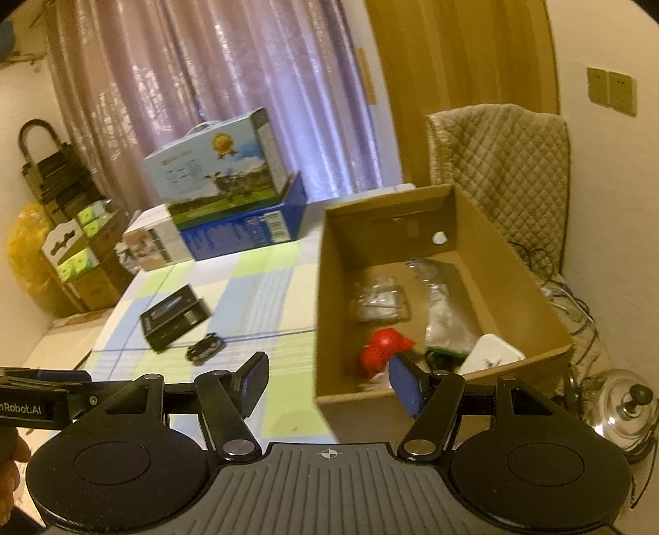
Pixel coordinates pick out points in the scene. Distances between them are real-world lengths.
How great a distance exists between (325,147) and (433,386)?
5.202 ft

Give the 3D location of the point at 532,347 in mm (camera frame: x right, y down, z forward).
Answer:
(211, 65, 264)

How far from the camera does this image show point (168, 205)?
64.1 centimetres

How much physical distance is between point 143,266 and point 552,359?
904 millimetres

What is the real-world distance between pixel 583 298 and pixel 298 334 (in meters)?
0.83

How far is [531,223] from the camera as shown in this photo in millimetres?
730

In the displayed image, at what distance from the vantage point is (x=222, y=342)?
0.49 metres

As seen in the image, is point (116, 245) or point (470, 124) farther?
point (116, 245)

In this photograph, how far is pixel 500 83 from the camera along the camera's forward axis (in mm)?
574

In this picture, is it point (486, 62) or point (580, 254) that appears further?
point (580, 254)

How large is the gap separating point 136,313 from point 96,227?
1106mm

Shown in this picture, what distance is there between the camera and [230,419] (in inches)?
2.71

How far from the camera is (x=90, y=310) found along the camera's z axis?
1.27 m

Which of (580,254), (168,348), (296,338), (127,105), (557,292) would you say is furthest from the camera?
(127,105)

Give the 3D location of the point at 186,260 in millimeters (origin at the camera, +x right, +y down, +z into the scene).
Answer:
(-371, -64, 751)

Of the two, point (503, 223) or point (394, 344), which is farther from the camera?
point (503, 223)

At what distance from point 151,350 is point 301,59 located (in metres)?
1.42

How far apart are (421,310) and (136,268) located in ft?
4.29

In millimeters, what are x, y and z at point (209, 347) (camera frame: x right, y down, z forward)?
(-192, 102, 471)

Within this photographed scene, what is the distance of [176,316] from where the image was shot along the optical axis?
1.669ft

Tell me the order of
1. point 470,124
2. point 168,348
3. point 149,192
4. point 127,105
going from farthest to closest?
point 149,192
point 127,105
point 470,124
point 168,348

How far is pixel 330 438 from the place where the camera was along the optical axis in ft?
1.05

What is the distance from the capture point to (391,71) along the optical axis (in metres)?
0.60
